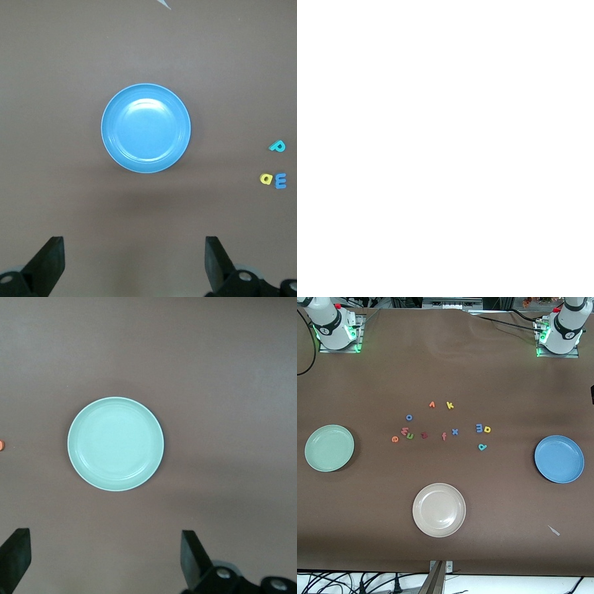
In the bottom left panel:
Input: How far is the green plate seen at <117, 444> from the end effector fingertips? Use centimetres.
Output: 39.0 cm.
